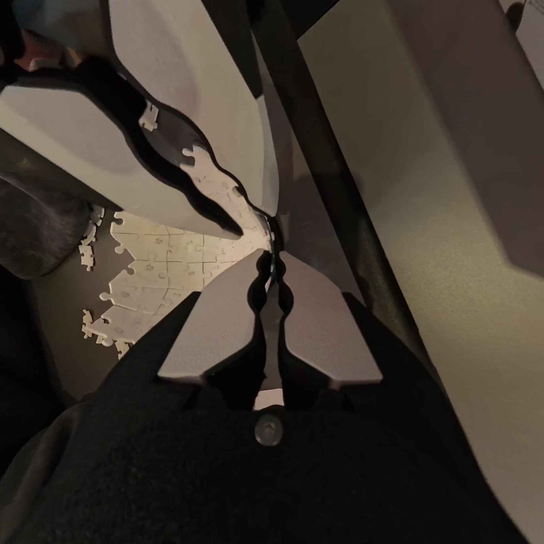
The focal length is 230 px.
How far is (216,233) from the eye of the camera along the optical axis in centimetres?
11.3

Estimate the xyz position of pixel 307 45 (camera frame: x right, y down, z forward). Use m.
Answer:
(0.023, -0.151, 0.152)

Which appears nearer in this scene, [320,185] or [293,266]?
[293,266]

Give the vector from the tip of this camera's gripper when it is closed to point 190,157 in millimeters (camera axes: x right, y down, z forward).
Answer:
(-58, -72, 21)

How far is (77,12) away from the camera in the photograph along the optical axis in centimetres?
6.4

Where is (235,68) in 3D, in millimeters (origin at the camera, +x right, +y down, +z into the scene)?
(-11, -61, 68)

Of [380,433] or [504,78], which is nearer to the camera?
[380,433]

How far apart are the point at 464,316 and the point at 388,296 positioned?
0.04 meters

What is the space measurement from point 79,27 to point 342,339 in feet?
0.40

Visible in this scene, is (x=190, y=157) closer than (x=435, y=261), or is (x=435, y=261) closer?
(x=435, y=261)

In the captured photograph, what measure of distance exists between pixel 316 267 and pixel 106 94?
138 mm

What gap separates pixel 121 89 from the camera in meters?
0.08

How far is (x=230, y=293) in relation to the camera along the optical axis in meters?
0.09

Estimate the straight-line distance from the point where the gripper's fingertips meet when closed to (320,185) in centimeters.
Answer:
6.3

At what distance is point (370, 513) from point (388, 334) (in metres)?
0.05

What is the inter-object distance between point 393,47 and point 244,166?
126 mm

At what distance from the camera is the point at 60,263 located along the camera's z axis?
1.139ft

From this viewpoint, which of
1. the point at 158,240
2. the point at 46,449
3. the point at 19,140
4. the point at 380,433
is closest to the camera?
the point at 380,433

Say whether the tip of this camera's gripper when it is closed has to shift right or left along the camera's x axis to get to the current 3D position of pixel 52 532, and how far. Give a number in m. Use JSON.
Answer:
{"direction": "left", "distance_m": 0.035}

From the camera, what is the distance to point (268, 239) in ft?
0.42

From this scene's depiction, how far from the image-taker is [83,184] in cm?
8.3

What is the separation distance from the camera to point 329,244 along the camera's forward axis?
16.2 cm

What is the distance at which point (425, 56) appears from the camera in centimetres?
12.5

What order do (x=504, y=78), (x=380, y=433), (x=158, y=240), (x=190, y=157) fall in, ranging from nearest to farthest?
(x=380, y=433) < (x=504, y=78) < (x=190, y=157) < (x=158, y=240)

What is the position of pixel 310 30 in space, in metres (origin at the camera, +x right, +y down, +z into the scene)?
(0.025, -0.159, 0.150)

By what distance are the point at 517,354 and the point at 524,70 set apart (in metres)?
0.14

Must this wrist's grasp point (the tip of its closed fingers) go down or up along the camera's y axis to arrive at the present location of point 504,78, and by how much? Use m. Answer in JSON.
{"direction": "up", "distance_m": 0.085}
